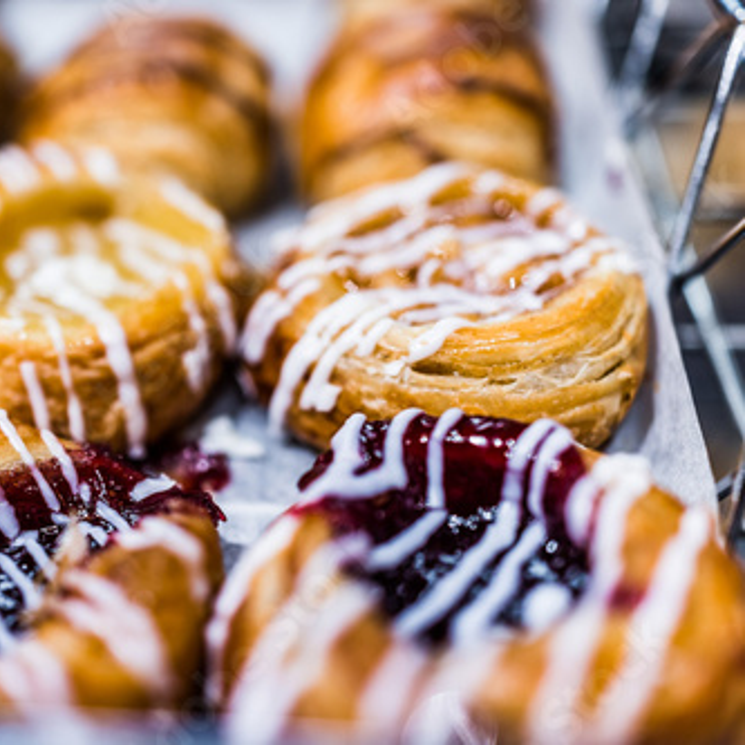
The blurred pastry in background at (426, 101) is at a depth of 15.8 in.
